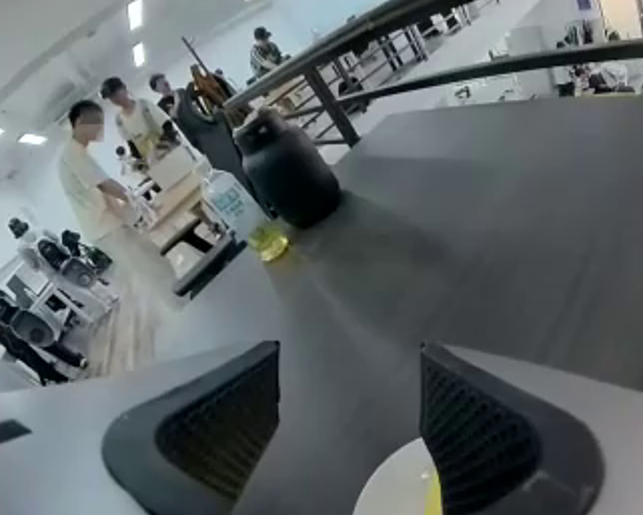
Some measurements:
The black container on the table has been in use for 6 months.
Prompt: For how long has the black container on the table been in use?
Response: The black container has been in use for 6 months.

Prompt: The spot at pixel 461,287 or the spot at pixel 403,205, which one's closer? Tell me briefly.
Response: The spot at pixel 461,287 is closest.

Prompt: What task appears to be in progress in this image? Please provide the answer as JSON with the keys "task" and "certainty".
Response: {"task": "tabletop manipulation, possibly handling the white round object near the gripper", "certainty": "low"}

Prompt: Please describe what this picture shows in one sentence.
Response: A tilted view from a gripper shows its two dark, textured fingers above a dark grey table holding a black, rounded container, a clear bottle of yellow liquid and a partly visible white round object, with several people and workstations in a bright room behind.

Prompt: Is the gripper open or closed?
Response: It is open.

